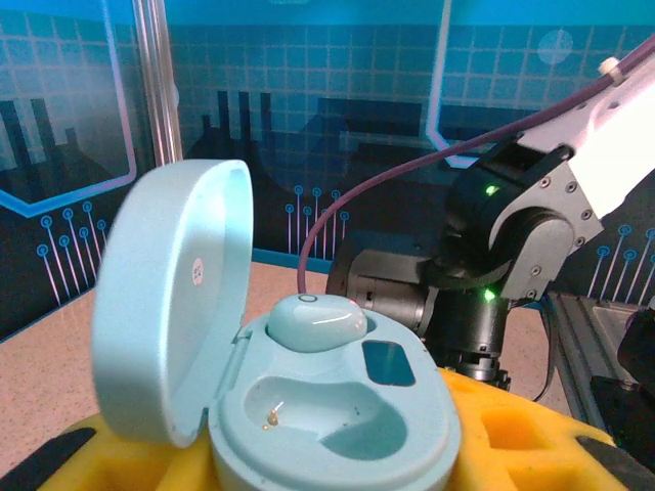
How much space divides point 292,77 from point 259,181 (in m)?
0.201

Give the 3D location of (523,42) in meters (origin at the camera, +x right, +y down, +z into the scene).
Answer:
(0.274, -0.283, 0.551)

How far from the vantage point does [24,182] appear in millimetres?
547

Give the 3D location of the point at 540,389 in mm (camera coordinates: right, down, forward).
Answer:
(253, 171, 468)

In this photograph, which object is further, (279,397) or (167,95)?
(167,95)

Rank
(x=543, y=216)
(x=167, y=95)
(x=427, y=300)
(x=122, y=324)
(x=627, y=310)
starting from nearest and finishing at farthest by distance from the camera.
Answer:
(x=122, y=324), (x=543, y=216), (x=427, y=300), (x=627, y=310), (x=167, y=95)

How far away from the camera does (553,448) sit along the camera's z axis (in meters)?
0.065

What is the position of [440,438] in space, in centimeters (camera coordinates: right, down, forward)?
(1.8, 3.0, 6.1)

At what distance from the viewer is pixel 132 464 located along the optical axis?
0.062 m

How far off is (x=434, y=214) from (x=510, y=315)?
0.202m

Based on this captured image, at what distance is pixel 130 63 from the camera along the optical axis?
2.238ft

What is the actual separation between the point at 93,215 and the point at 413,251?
610mm

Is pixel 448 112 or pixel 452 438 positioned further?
pixel 448 112

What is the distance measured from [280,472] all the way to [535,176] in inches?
8.60

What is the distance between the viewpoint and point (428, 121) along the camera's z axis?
628mm

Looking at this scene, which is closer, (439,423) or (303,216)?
(439,423)

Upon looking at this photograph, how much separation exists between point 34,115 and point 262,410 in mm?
652

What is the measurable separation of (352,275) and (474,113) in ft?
1.545

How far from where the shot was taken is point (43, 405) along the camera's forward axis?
430 millimetres

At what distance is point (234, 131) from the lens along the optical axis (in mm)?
737

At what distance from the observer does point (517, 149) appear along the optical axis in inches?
10.02

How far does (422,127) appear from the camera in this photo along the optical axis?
0.634 m

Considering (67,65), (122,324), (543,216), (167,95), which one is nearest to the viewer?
(122,324)
